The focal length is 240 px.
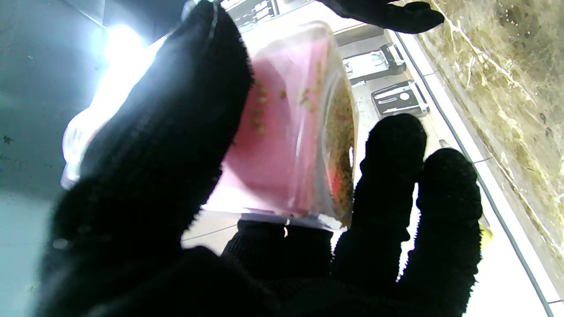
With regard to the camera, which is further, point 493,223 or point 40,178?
point 40,178

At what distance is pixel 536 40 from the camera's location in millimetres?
220

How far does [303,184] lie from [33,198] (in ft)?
5.486

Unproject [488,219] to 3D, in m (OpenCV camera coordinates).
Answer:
(0.361, 0.102, 0.422)

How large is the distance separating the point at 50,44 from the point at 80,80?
0.224m

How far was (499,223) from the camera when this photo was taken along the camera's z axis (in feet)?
1.361

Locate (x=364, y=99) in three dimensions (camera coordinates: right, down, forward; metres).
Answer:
(0.195, -0.154, 0.593)

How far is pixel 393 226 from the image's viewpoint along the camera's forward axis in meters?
0.105

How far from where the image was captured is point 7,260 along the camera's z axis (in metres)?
1.044

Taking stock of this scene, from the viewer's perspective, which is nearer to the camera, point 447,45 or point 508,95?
point 508,95

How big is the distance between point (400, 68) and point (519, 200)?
1.255 ft

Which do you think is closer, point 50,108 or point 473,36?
point 473,36

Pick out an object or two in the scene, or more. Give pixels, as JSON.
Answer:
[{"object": "jar", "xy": [291, 127]}]

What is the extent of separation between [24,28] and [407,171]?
77.93 inches

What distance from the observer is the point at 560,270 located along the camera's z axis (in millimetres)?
333

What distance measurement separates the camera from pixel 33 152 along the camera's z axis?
1203 millimetres

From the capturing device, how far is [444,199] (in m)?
0.098

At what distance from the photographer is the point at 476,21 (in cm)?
29.6
